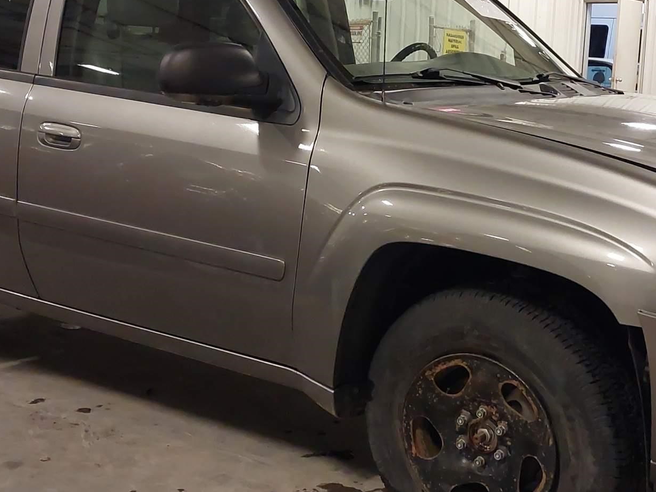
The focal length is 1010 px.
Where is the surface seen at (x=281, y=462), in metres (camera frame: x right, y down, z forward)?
(-0.14, 0.66, 3.09)

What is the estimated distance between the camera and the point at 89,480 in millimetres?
2953

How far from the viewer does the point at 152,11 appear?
9.96 ft

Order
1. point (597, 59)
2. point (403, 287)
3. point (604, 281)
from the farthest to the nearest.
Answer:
point (597, 59)
point (403, 287)
point (604, 281)

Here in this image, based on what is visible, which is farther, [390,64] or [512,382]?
[390,64]

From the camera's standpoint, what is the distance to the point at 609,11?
43.6 feet

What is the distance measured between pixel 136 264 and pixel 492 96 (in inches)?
45.3

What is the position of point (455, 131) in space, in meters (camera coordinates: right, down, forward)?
(0.31, -0.28, 2.44)

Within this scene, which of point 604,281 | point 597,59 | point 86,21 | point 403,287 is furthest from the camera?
point 597,59

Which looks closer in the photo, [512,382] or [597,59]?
[512,382]

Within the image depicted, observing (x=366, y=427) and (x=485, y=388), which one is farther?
(x=366, y=427)

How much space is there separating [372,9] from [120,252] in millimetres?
1083

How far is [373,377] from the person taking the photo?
260 cm

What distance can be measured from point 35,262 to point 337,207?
120 cm

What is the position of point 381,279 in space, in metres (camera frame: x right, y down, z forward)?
(0.14, 0.08, 2.56)

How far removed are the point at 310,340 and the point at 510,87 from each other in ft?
3.44

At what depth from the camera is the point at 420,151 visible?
2.45m

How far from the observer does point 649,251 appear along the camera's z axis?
206 cm

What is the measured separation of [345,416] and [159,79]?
1.03 m

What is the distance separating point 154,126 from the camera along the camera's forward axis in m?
2.89

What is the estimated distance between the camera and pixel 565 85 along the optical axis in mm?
3325

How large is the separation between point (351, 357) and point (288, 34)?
888 millimetres

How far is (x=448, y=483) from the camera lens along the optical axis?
2.49 metres
